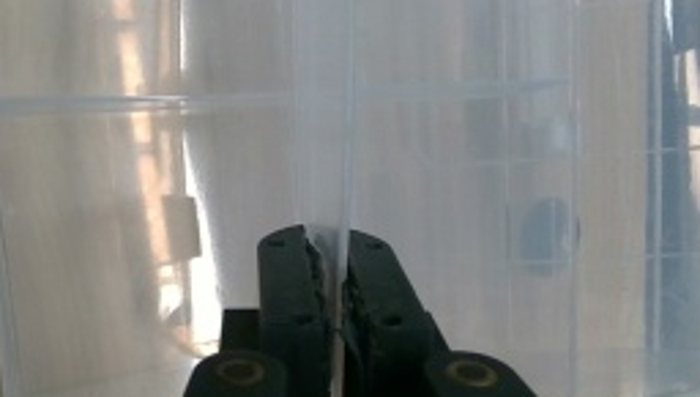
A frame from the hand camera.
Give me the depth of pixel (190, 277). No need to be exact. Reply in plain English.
The image puts pixel (190, 277) at a depth of 29cm.
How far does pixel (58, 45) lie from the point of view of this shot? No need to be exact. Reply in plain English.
Pixel (58, 45) is at a depth of 25cm.
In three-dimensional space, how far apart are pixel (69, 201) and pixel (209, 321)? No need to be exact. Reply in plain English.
In the real scene, pixel (69, 201) and pixel (209, 321) are separated by 9cm, point to point.
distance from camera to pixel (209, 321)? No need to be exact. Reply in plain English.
From the lens, pixel (209, 321) is about 29cm away.
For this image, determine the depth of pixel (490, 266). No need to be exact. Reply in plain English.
The image puts pixel (490, 266) at a depth of 34cm.
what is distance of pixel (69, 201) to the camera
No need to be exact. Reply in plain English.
From the viewpoint of this photo, pixel (69, 201) is 26cm away.
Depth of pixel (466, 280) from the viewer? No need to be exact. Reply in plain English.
From the lens, pixel (466, 280) is about 33cm away.
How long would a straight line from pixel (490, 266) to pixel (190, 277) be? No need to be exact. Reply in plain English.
From pixel (490, 266) to pixel (190, 277) it is 16cm.
